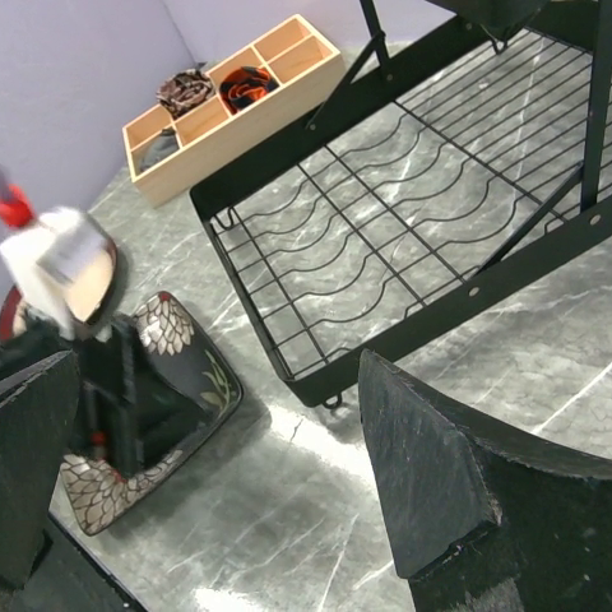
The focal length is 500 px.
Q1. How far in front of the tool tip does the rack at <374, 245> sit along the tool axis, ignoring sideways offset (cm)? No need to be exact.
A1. 27

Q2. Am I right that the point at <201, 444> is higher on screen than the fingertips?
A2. no

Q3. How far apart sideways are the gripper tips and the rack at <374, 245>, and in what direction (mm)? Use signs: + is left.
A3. -138

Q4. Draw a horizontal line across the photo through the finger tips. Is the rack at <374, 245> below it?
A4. no

